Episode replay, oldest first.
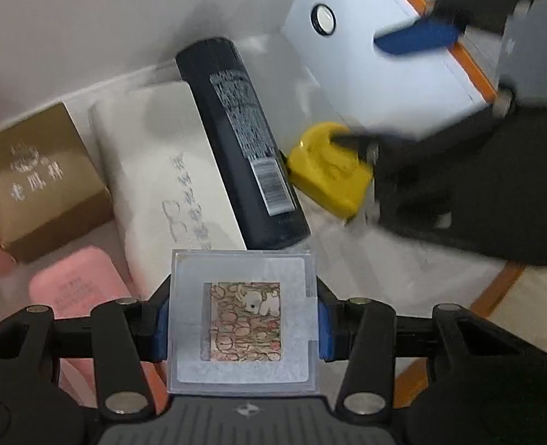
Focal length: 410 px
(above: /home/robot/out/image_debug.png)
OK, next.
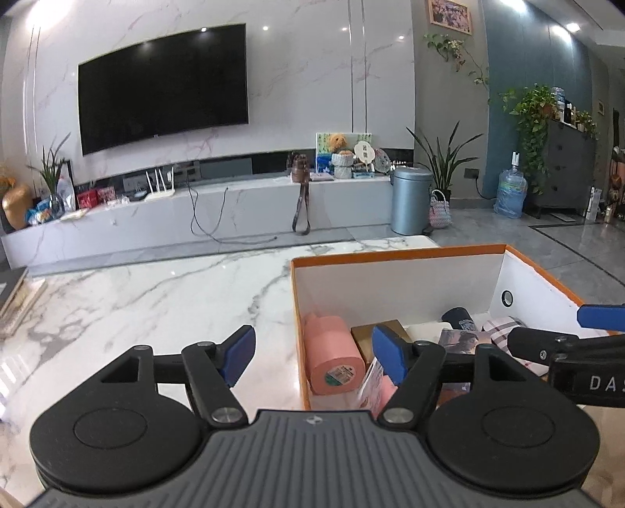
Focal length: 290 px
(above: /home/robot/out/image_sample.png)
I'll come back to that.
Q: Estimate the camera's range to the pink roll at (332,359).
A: 10.3 in
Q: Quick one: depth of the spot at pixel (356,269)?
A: 13.0 in
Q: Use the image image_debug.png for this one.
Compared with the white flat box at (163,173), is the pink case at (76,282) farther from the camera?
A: No
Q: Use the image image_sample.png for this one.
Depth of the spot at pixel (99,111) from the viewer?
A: 53.9 in
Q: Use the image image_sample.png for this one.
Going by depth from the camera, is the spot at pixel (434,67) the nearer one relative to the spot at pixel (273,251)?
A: No
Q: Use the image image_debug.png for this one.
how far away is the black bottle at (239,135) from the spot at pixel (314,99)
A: 3.5 in
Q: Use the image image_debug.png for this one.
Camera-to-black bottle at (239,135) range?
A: 8.6 in
